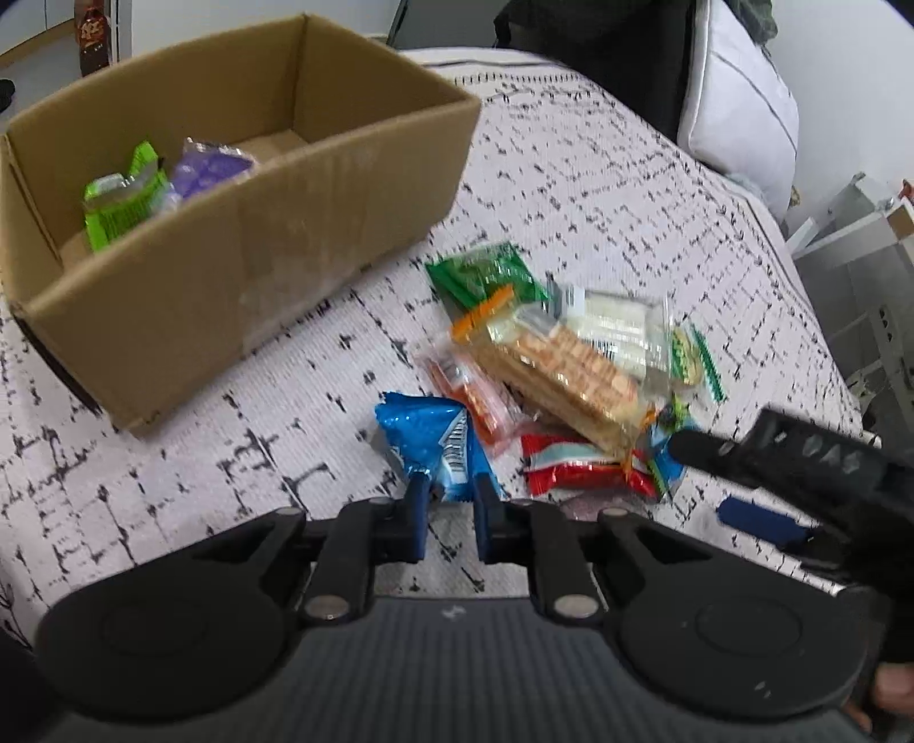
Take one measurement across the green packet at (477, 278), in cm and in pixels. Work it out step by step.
True size ≈ 5.4 cm
Edges: (433, 287), (528, 270)
Size in the image = √((528 - 433)² + (287 - 270)²) = 97 px
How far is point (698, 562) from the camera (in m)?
0.065
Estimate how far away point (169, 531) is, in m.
0.139
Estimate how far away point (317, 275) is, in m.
0.170
